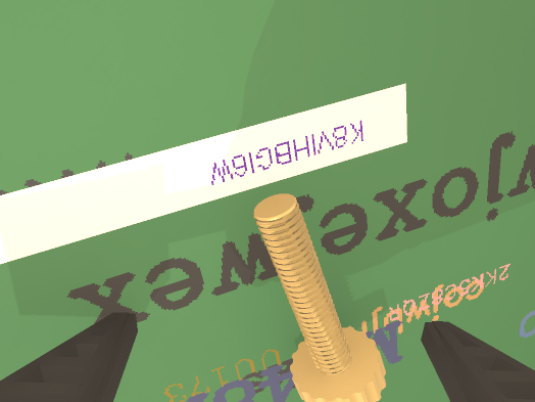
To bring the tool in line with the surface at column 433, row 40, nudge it right.
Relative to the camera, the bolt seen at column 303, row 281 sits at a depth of 0.096 m.
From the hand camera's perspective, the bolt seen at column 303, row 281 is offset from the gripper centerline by 0.012 m up.
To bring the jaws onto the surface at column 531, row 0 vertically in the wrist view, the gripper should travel 0.068 m up.
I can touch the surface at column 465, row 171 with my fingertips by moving 0.051 m right, 0.027 m up and 0.033 m forward.
